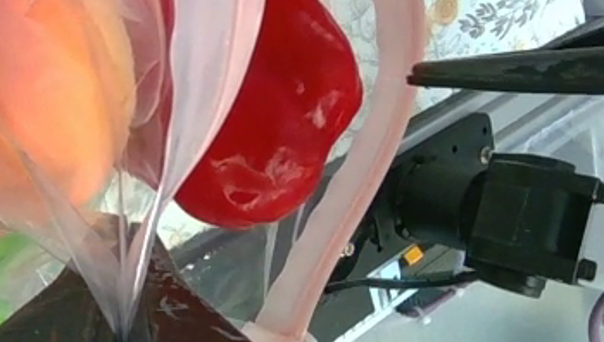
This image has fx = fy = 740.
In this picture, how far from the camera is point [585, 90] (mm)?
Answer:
150 millimeters or so.
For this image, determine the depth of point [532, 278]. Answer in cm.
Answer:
Somewhere near 51.2 centimeters.
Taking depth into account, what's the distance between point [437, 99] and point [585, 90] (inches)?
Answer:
Just about 19.1 inches.
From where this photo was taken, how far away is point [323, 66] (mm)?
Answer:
Approximately 210 millimeters.
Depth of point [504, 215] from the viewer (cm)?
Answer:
51.3 centimeters, roughly.
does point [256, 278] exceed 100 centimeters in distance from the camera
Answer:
no
